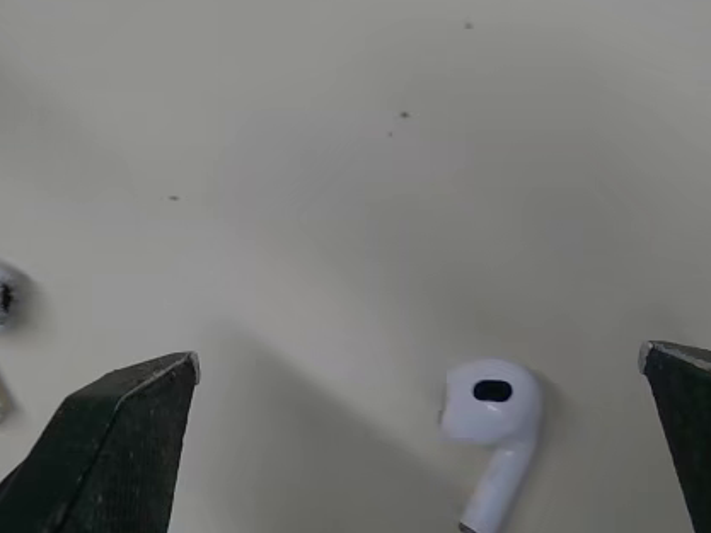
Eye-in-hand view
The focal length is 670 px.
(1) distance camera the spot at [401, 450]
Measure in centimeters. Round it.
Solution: roughly 12 centimeters
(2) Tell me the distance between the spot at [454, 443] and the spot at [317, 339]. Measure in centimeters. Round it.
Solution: roughly 3 centimeters
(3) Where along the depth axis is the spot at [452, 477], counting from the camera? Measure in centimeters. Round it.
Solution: roughly 12 centimeters
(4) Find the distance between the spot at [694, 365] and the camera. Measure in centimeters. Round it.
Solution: roughly 9 centimeters
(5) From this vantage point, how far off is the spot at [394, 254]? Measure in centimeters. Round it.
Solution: roughly 13 centimeters
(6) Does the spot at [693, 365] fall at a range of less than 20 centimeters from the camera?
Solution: yes
